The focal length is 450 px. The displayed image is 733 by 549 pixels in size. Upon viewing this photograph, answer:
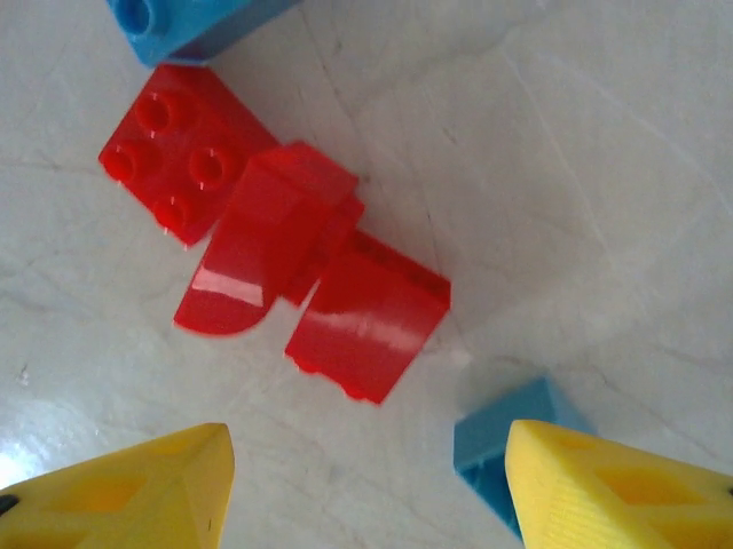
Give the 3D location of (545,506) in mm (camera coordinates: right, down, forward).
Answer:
(31, 39, 75)

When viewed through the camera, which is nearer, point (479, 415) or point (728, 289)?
point (728, 289)

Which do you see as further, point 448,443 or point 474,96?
point 448,443

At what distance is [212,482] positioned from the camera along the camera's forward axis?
8.2cm

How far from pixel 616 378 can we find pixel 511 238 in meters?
0.051

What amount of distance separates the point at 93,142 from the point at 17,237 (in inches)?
1.92

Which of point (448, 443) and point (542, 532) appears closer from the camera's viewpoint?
point (542, 532)

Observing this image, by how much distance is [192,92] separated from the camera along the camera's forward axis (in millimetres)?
100

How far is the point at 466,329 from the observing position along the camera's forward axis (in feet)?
0.423

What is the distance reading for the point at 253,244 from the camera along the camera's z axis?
96mm

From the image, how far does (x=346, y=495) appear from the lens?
164 mm

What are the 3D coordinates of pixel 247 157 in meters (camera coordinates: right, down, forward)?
(-0.026, -0.027, 0.102)

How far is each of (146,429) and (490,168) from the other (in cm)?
15.6

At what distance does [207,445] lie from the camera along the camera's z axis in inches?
3.17

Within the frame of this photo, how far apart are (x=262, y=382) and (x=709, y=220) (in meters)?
0.134

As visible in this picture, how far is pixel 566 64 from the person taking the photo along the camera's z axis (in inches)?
3.91

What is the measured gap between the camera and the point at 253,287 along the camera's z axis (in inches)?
3.96

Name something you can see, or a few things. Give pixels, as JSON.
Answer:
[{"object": "small blue brick", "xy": [498, 444]}]
